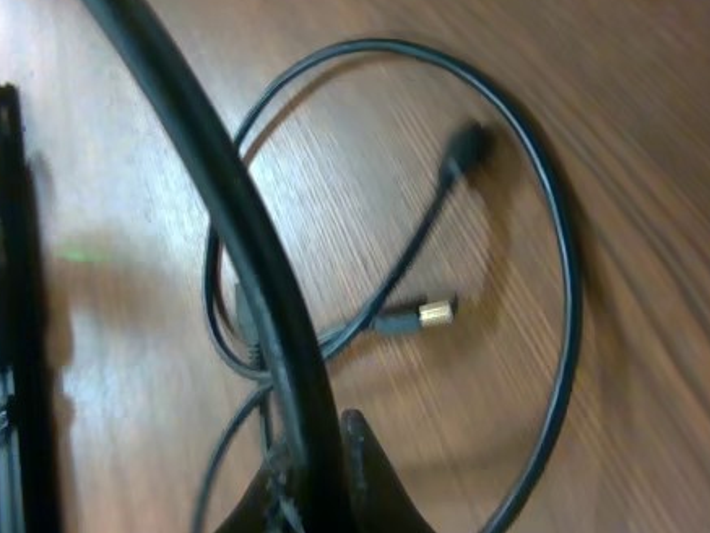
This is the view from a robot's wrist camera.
Q1. Camera-to-small plug at pixel <470, 147> range?
A1. 20.3 cm

Q2. How much length does the small plug at pixel <470, 147> have?
A2. 2.4 cm

Q3. How wide does the hand have to open to take the small plug at pixel <470, 147>?
A3. 1.6 cm

